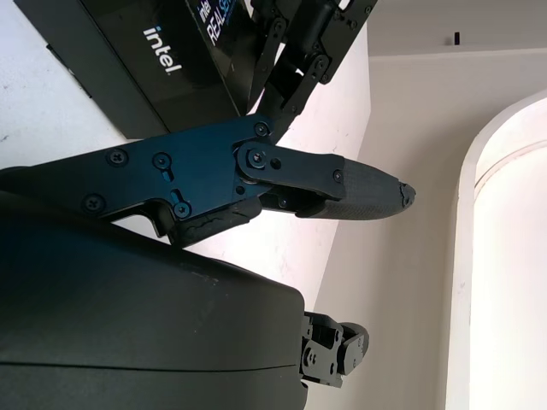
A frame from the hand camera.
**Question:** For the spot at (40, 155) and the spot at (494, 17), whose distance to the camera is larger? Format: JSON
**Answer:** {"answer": "spot at (494, 17)"}

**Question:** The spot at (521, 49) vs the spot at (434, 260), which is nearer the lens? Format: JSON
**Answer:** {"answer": "spot at (434, 260)"}

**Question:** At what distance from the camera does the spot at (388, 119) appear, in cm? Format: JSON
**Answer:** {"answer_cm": 104.9}

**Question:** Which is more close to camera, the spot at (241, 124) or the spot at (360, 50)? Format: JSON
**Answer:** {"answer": "spot at (241, 124)"}

